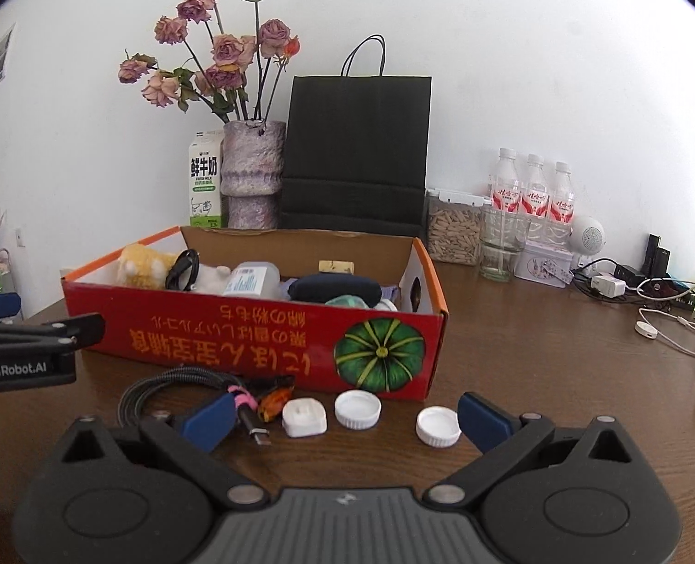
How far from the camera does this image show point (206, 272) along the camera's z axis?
0.326m

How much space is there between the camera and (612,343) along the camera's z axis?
1.094 feet

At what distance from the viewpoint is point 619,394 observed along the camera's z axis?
0.236 metres

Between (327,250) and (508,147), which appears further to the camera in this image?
(508,147)

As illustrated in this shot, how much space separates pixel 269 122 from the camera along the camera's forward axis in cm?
58.9

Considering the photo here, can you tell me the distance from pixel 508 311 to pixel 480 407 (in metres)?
0.344

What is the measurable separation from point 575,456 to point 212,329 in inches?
8.87

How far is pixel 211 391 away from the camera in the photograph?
0.751ft

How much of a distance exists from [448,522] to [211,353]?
225 millimetres

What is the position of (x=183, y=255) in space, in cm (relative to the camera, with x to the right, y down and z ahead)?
(-17.0, -3.0, 32.7)

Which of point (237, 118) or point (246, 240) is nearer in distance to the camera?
point (246, 240)

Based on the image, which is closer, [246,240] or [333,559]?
[333,559]

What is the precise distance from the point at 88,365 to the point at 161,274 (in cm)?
11.7

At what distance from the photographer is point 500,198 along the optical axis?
1.922 feet

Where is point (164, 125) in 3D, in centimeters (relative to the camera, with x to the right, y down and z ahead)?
(-47.1, -41.9, 73.3)

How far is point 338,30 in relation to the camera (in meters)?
0.589

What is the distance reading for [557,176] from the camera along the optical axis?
1.892 ft

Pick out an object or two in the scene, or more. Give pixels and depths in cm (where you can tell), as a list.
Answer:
- white square adapter (304,418): 20.0 cm
- milk carton (205,186): 65.9 cm
- braided cable (172,386)
- red cardboard box (255,344): 22.8 cm
- black paper bag (356,151): 57.2 cm
- seed jar (453,232): 58.2 cm
